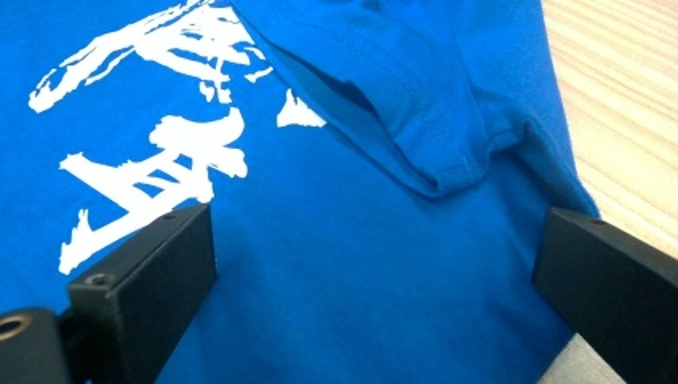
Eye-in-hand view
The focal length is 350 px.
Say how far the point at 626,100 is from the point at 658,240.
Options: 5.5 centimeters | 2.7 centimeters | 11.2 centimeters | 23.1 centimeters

5.5 centimeters

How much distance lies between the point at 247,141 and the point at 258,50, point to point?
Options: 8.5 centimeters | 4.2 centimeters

4.2 centimeters

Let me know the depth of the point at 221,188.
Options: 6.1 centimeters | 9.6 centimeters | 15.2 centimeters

9.6 centimeters

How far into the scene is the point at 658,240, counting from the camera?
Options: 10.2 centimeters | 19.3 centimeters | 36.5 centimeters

10.2 centimeters

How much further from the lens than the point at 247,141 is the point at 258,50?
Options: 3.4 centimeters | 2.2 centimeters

2.2 centimeters

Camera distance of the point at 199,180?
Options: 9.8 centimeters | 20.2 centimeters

9.8 centimeters

